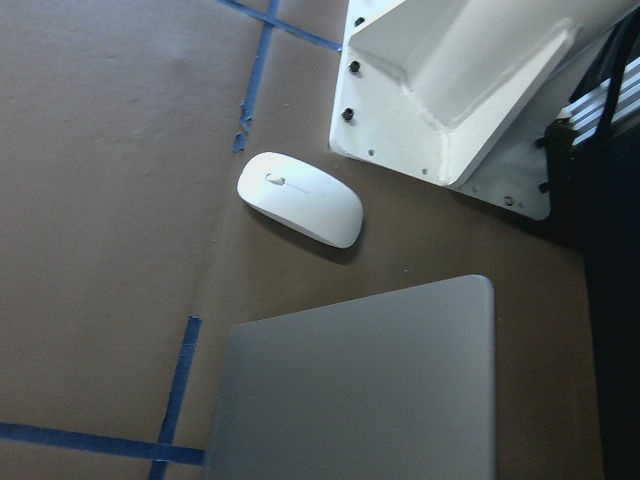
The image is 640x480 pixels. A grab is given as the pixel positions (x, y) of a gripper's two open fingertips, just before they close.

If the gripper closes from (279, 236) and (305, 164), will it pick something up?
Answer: Yes

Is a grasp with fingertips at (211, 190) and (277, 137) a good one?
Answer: No

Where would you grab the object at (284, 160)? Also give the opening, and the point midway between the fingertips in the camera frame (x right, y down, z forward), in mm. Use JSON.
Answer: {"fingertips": [[303, 254], [323, 167]], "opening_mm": 87, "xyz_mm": [-5, -29, 401]}

